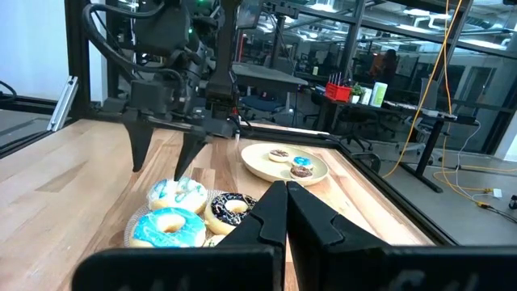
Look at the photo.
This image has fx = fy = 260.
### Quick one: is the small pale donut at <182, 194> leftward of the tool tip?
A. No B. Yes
B.

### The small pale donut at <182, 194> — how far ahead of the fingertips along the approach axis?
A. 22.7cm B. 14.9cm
A.

